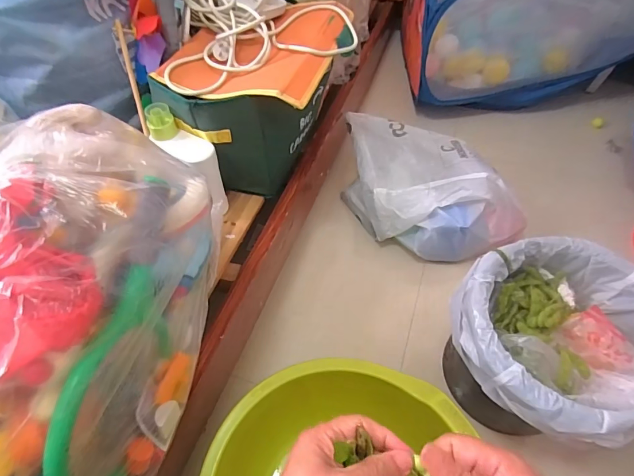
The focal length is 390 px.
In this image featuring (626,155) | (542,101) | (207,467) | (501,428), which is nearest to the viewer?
(207,467)

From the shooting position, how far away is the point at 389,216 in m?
0.899

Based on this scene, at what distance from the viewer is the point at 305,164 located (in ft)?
2.868

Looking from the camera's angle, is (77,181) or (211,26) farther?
(211,26)

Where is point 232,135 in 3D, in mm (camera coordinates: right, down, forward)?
(-154, -182, 685)

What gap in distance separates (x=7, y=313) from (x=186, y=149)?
19.49 inches

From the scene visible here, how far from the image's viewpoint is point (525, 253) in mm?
664

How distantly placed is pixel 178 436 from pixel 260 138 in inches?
21.06

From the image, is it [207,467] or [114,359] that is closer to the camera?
[114,359]

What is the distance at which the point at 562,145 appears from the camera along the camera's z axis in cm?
131.4

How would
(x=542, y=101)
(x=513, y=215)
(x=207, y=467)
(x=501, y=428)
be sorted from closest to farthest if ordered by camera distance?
1. (x=207, y=467)
2. (x=501, y=428)
3. (x=513, y=215)
4. (x=542, y=101)

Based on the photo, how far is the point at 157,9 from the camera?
711mm

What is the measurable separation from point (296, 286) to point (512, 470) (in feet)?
2.284

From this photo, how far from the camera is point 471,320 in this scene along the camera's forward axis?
0.585 metres

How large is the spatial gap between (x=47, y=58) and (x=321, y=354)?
780mm

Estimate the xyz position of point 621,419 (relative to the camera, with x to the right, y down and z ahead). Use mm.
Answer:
(366, 221, 502)

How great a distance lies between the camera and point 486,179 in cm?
87.1

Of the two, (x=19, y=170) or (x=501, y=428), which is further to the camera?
(x=501, y=428)

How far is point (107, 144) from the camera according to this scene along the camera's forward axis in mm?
411

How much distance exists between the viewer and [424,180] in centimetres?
93.9

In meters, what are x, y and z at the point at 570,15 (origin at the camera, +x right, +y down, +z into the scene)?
(0.740, -0.653, 1.238)

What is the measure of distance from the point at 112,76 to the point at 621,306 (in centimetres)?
97.0

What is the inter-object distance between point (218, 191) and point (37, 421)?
0.477 metres
